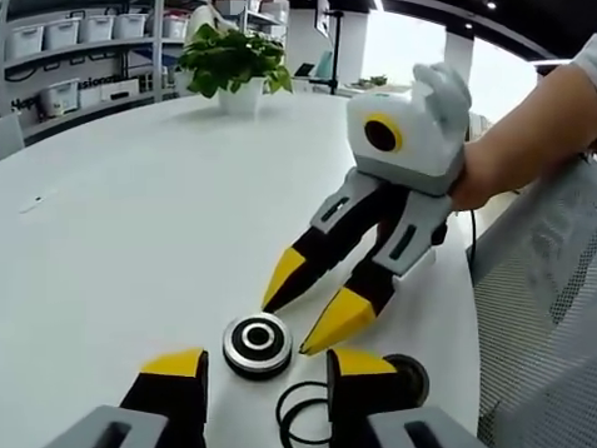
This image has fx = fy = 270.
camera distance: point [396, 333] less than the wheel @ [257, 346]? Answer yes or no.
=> no
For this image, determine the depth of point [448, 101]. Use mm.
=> 130 millimeters
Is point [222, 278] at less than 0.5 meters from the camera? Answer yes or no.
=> yes
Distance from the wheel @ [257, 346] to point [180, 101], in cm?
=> 118.3 centimeters
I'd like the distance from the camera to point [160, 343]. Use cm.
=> 14.8 centimeters
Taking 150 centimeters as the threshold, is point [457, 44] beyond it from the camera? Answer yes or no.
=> yes
